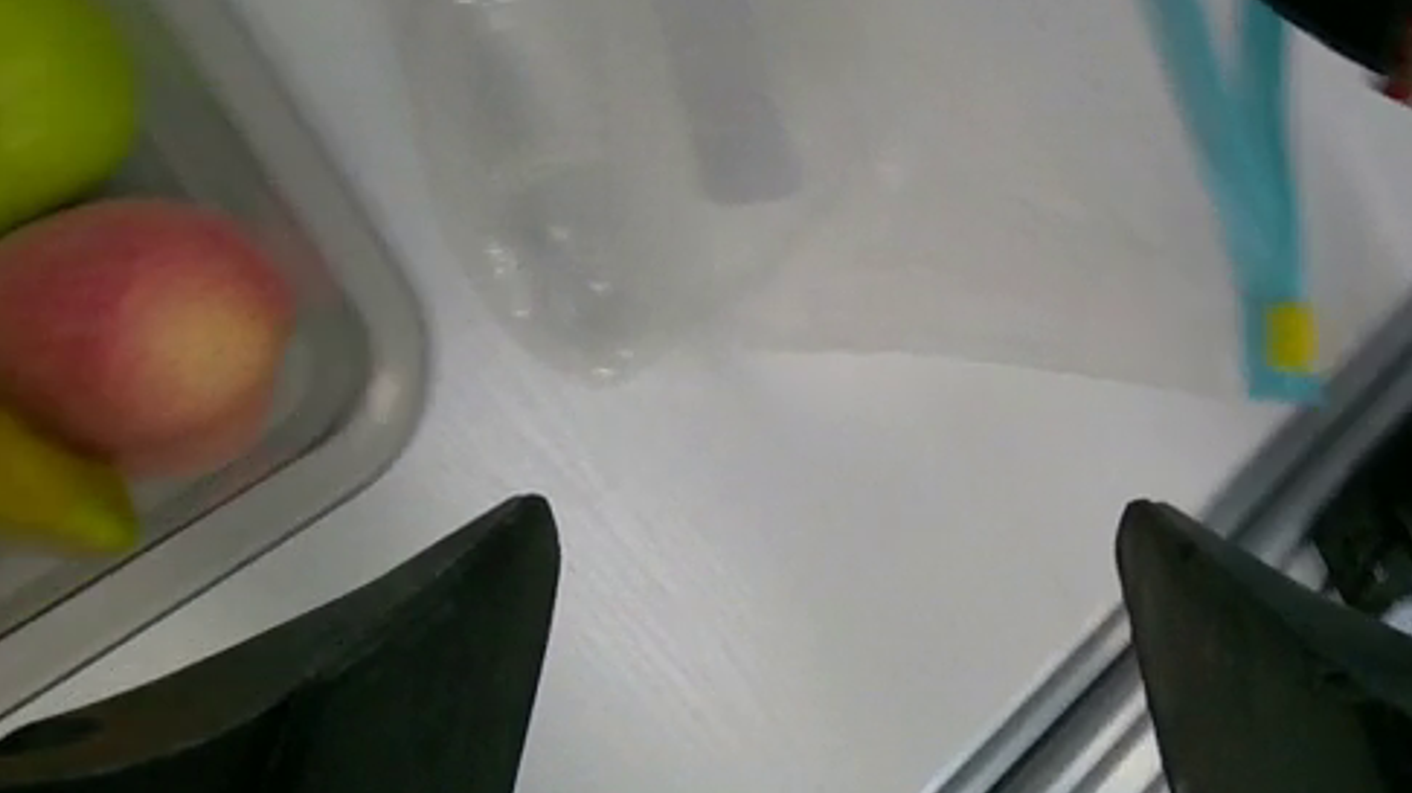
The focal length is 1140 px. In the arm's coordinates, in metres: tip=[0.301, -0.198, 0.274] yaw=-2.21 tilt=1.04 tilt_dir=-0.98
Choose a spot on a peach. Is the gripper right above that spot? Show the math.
Peach: at (129, 323)
Where the gripper would land: (464, 485)
Offset right in the image ≈ -0.093 m
Offset up in the image ≈ 0.040 m
Image right, in the arm's axes = (cos(yaw), sin(yaw)) = (cos(-2.21), sin(-2.21)) = (-0.597, -0.803)
Image up, in the arm's axes = (-sin(yaw), cos(yaw)) = (0.803, -0.597)
Move = offset right × image right + offset up × image up = -0.093 × (-0.597, -0.803) + 0.040 × (0.803, -0.597) = (0.088, 0.051) m
New position = tip + move = (0.301, -0.198) + (0.088, 0.051) = (0.389, -0.147) m
Distance to move = √(0.088² + 0.051²) = 0.102 m
Lined up (within 0.02 m)? 0.102 ≥ 0.02, so no
